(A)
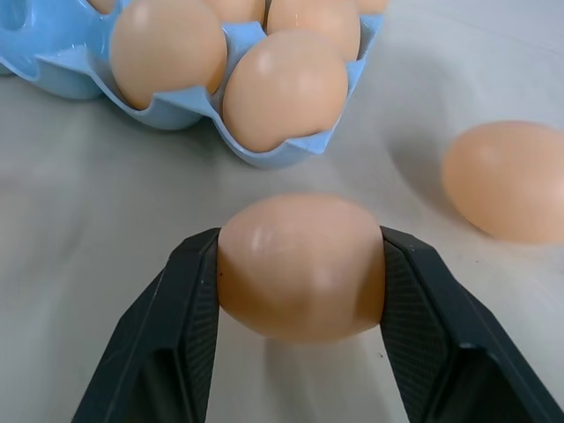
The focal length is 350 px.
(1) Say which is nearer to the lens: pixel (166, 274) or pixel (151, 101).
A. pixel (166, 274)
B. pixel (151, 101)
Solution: A
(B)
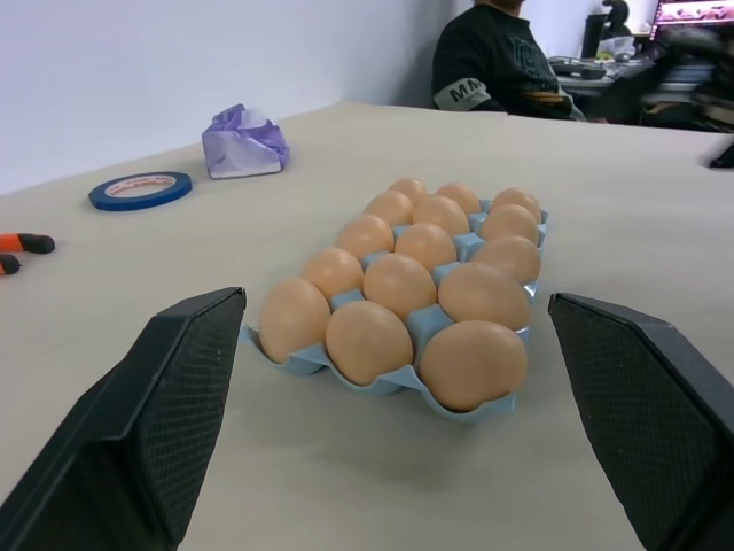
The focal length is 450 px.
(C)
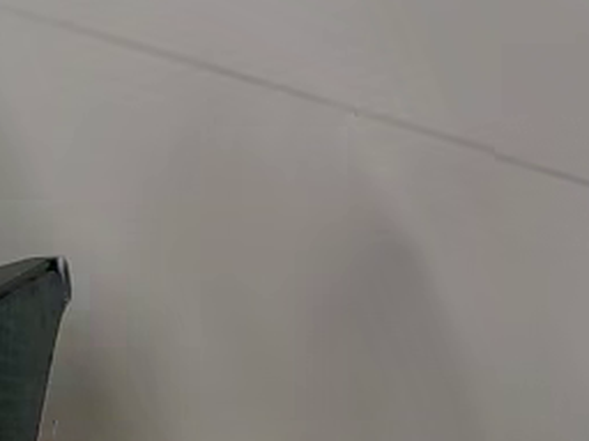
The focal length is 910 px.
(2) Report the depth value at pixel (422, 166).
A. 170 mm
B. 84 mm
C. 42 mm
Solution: A
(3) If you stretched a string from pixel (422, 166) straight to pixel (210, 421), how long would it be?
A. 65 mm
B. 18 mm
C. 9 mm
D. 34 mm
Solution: A
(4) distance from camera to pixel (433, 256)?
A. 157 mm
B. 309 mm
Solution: A
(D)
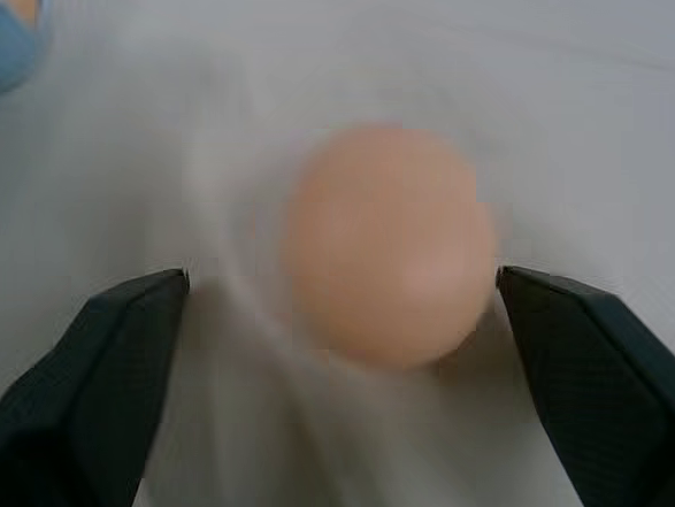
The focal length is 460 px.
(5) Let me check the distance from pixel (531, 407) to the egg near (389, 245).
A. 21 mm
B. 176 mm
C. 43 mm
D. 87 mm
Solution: C
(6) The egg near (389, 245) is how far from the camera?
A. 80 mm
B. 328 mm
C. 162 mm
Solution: A
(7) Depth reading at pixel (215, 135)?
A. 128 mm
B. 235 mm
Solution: A
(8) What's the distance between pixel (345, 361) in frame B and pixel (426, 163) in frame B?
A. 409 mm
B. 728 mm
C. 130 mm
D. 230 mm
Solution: A
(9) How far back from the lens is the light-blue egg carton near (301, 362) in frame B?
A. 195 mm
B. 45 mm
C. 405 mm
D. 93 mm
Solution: A
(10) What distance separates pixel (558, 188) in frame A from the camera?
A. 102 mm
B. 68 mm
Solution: A
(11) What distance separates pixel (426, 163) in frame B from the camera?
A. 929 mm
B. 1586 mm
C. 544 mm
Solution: C
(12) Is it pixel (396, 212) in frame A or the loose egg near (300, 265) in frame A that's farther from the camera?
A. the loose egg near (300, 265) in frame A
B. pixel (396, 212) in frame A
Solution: B
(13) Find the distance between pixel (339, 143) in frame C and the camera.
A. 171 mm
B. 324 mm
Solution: A
